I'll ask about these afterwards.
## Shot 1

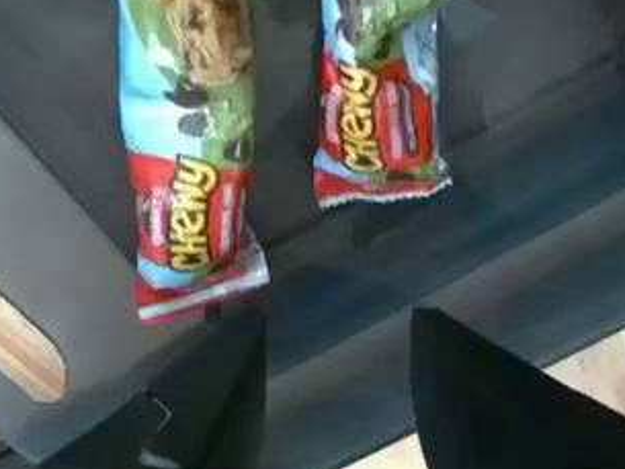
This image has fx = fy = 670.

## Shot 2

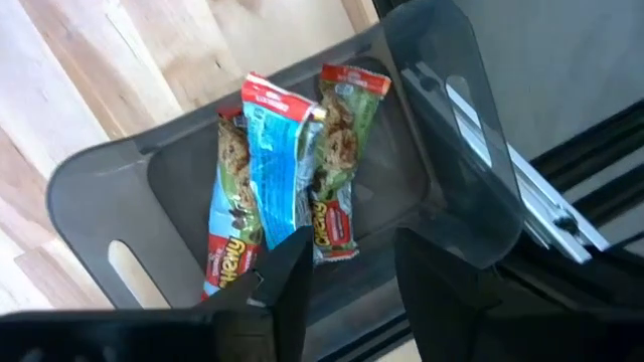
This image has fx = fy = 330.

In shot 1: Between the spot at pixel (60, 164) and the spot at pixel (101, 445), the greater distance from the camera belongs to the spot at pixel (60, 164).
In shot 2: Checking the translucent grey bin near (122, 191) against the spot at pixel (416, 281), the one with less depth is the spot at pixel (416, 281).
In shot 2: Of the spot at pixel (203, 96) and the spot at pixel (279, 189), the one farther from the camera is the spot at pixel (203, 96).
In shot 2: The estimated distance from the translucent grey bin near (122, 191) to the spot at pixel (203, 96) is 7.3 cm.
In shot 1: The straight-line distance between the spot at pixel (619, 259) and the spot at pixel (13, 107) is 16.0 cm.
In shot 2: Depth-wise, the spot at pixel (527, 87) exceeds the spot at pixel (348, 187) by 4.3 cm.
